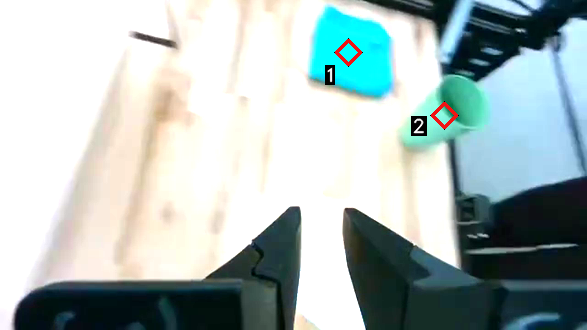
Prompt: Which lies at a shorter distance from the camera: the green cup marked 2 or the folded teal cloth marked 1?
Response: The green cup.

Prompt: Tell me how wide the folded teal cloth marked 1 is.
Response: Roughly 163mm.

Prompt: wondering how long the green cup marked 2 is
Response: Roughly 142mm.

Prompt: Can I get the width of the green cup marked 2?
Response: Roughly 83mm.

